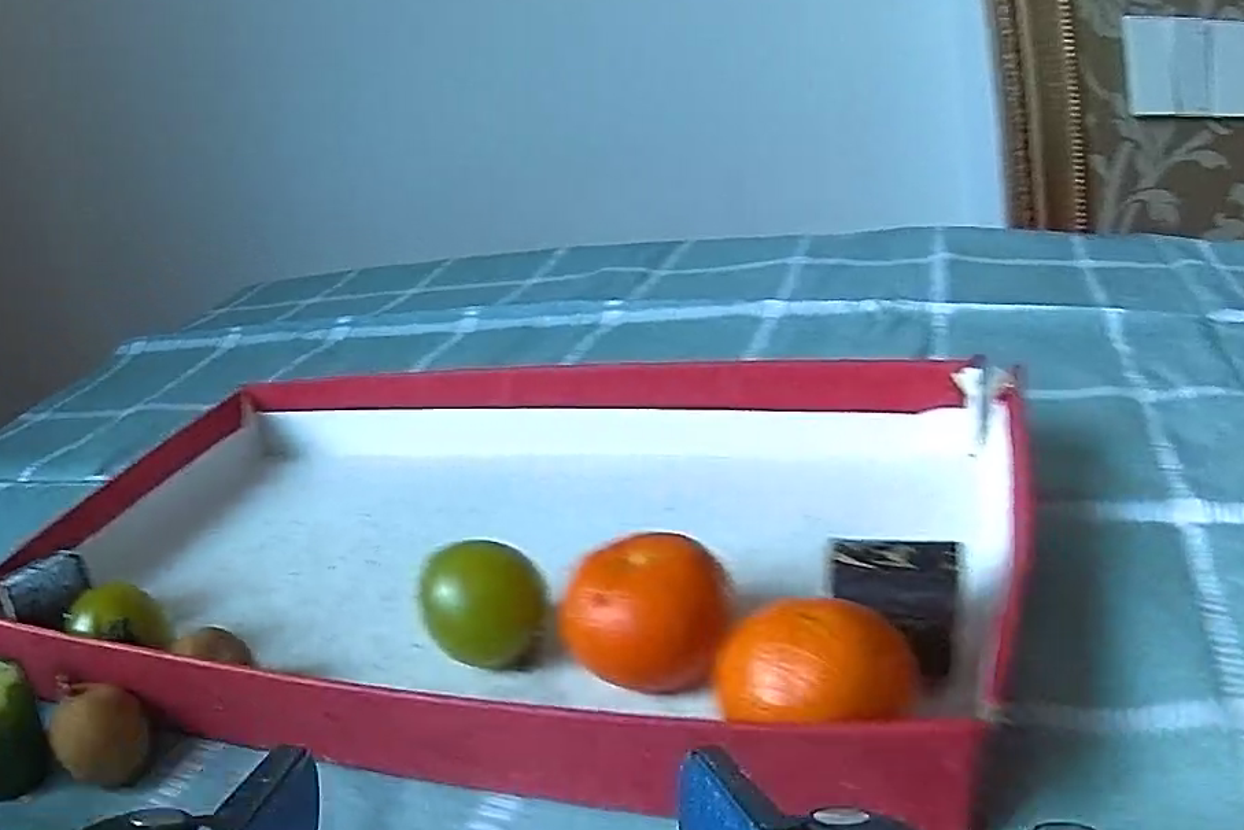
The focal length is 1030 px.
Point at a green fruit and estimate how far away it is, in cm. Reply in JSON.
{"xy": [483, 604], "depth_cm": 27.3}
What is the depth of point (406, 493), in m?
0.392
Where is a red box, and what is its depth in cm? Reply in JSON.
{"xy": [552, 747], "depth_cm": 21.9}
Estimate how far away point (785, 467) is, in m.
0.353
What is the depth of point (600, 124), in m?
0.870
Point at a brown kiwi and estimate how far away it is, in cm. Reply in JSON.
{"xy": [98, 731], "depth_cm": 26.1}
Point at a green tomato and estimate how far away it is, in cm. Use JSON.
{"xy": [117, 615], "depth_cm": 29.2}
